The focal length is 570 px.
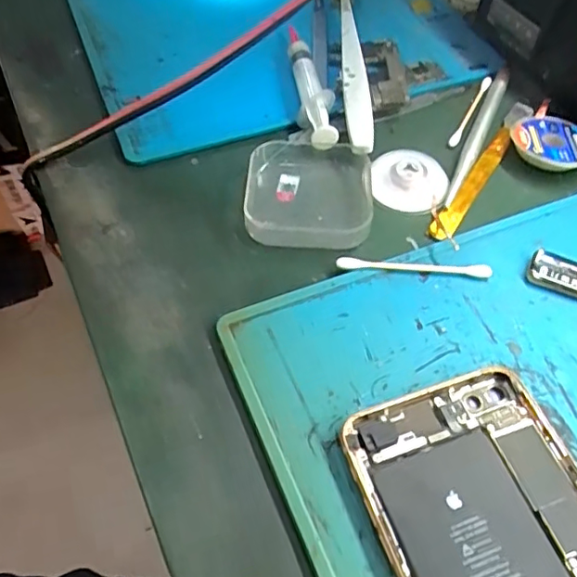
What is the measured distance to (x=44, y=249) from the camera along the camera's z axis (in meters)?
1.223

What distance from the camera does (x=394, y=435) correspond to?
0.705 ft

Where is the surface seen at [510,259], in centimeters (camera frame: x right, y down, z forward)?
(10.5, -1.4, 26.8)

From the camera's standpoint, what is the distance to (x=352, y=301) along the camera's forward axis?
10.08 inches

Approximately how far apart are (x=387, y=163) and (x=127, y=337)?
160 mm

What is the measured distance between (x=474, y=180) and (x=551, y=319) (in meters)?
0.089

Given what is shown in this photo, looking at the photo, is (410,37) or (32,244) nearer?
(410,37)

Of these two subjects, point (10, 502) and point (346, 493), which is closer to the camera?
point (346, 493)

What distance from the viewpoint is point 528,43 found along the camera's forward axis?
32.4cm

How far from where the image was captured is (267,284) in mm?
259

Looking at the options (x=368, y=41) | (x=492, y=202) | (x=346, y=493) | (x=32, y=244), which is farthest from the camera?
(x=32, y=244)

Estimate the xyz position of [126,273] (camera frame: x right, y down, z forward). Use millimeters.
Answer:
(-75, -7, 264)

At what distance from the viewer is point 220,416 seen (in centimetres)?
22.3

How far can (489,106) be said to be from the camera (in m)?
0.335

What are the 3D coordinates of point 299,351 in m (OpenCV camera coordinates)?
(0.005, 0.027, 0.240)

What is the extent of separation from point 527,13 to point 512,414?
234 millimetres

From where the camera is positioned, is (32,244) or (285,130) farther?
(32,244)

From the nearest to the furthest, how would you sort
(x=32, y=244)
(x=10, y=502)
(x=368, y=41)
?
(x=368, y=41)
(x=10, y=502)
(x=32, y=244)

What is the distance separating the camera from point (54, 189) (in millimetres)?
291

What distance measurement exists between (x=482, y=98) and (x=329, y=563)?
27.3cm

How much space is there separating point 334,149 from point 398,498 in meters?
0.182

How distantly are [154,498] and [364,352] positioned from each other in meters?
0.101

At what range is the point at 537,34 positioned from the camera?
0.318 metres
